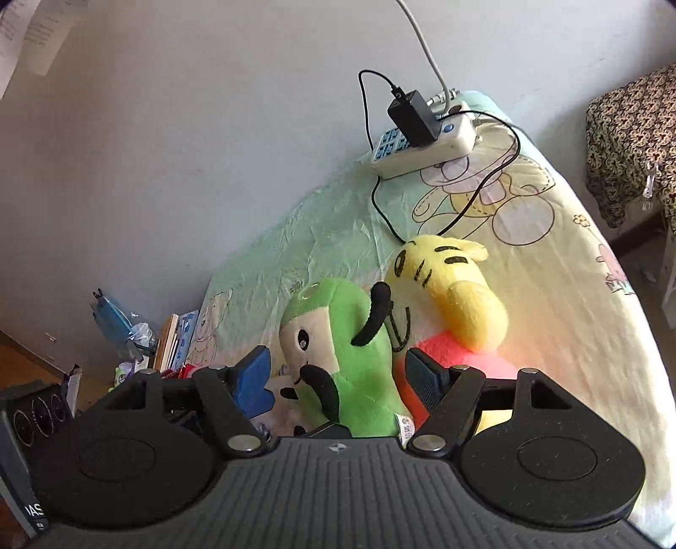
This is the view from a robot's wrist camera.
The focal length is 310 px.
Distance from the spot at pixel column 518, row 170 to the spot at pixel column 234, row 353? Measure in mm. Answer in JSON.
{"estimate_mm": 502}
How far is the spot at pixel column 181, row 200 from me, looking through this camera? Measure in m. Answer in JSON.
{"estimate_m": 0.639}
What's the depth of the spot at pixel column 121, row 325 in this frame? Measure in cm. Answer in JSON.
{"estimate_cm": 91.2}
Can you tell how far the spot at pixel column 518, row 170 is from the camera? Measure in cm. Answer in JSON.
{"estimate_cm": 29.2}
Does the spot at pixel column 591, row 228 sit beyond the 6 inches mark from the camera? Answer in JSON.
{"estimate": true}
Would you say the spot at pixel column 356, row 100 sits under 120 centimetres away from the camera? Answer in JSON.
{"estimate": true}
